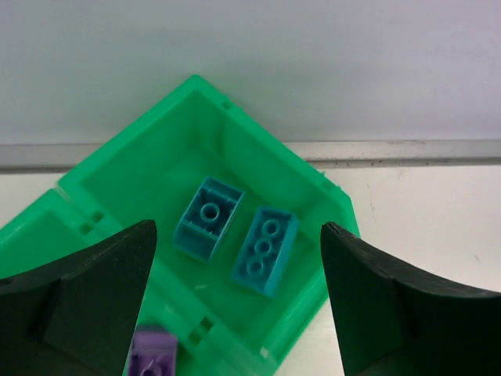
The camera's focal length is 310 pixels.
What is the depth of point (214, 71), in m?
0.211
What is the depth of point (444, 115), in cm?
27.4
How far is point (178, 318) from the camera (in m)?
0.164
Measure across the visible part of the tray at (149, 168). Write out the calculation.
Actual span ≈ 17.9 cm
Edge pixels: (79, 162), (307, 324)
Span in the image = √((307 - 79)² + (324 - 162)²) = 280 px
